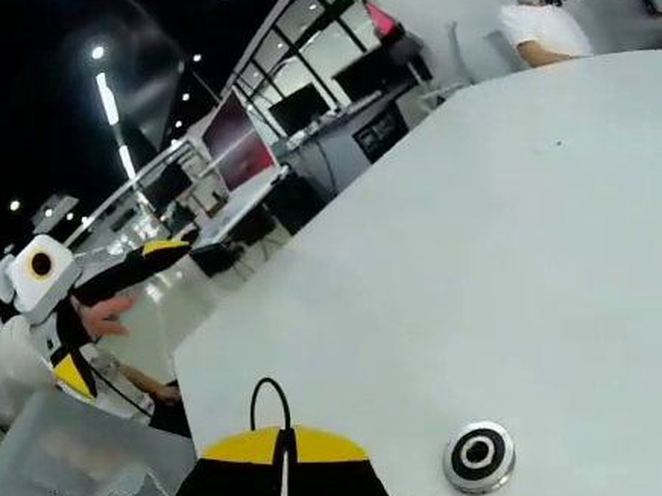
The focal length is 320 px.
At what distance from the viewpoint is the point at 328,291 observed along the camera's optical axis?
1.350 feet

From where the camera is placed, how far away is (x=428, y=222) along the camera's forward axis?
410mm

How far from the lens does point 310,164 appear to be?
2.322 meters

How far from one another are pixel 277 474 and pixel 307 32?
3924 mm

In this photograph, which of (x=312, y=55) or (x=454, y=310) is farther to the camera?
(x=312, y=55)

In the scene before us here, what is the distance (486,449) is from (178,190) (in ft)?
11.614

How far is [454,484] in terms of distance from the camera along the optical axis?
0.440 ft

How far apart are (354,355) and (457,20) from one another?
196.9 centimetres

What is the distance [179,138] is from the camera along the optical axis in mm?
4610

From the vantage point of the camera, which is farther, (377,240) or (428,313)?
(377,240)

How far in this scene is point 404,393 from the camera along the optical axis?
0.728 ft

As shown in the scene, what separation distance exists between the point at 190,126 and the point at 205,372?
5200 mm

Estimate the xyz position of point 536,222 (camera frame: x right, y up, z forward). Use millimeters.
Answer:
(213, 29, 281)

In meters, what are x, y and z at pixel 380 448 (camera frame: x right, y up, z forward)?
(0.039, -0.137, 0.191)

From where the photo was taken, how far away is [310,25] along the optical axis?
296.4 cm

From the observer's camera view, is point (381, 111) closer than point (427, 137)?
No

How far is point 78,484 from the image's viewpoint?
0.532 feet

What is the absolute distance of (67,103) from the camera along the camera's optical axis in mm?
2079

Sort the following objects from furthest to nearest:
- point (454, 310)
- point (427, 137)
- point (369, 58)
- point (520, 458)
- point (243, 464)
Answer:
1. point (369, 58)
2. point (427, 137)
3. point (454, 310)
4. point (520, 458)
5. point (243, 464)

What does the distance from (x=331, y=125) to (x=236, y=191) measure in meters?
1.510

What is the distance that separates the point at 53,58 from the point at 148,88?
7.272 feet

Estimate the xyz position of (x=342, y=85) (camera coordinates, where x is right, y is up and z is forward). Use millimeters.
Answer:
(170, 1713, 3092)

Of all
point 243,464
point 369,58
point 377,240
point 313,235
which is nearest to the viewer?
point 243,464
